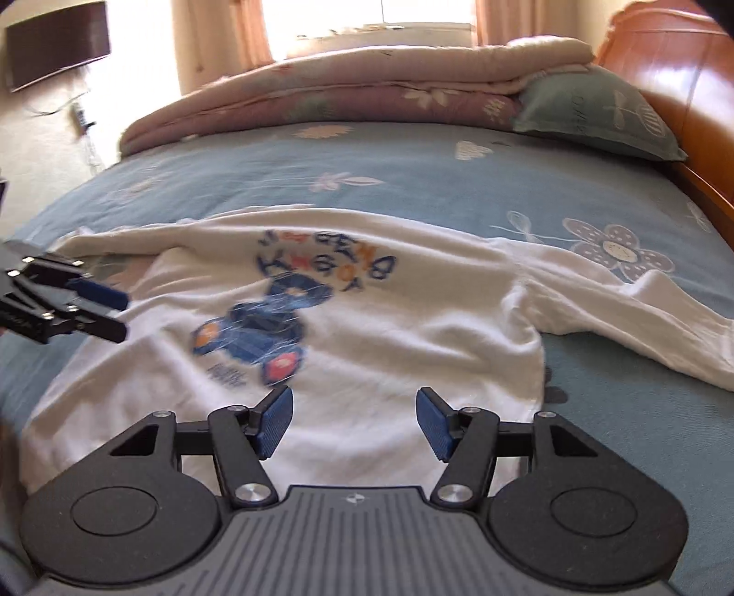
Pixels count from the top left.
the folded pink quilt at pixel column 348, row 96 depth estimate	82.6 cm
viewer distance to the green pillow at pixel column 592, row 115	51.8 cm
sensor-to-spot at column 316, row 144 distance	69.0 cm
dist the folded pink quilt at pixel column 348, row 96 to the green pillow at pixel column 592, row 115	64.4 cm
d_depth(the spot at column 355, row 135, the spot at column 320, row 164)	14.8 cm
